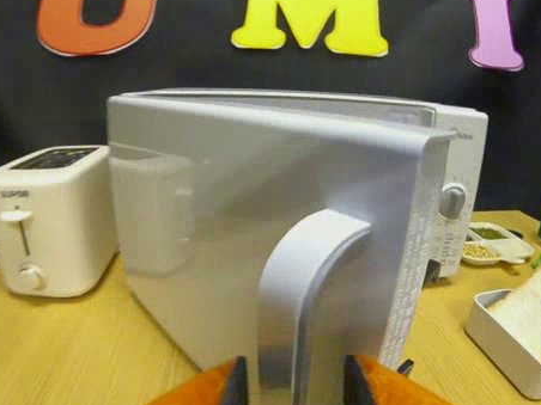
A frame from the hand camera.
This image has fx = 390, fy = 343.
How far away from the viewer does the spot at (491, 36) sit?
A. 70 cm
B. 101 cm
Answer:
A. 70 cm
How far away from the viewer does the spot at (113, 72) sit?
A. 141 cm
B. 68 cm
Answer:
B. 68 cm
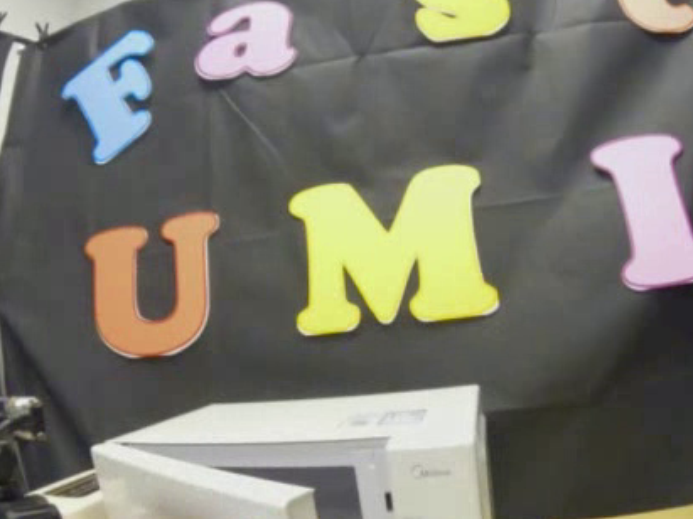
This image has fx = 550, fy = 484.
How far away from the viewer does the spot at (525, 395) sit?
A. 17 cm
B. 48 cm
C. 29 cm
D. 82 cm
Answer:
D. 82 cm
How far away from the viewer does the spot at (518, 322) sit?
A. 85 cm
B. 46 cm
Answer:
A. 85 cm
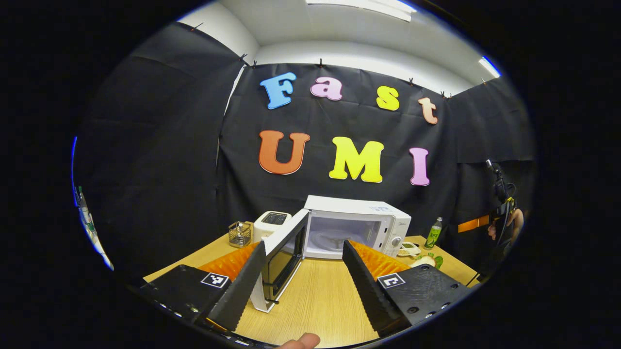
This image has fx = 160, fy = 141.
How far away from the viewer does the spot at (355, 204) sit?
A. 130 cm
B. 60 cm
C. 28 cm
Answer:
B. 60 cm
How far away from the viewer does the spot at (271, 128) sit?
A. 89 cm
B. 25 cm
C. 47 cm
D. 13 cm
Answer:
A. 89 cm
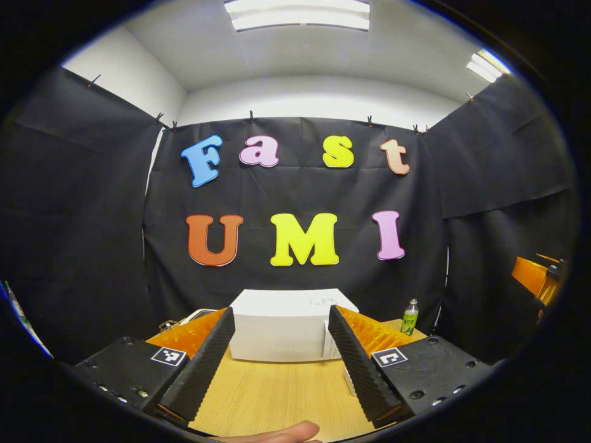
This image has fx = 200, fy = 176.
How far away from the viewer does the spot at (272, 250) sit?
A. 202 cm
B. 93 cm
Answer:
B. 93 cm
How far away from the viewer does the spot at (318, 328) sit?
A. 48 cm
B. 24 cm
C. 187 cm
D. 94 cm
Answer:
A. 48 cm
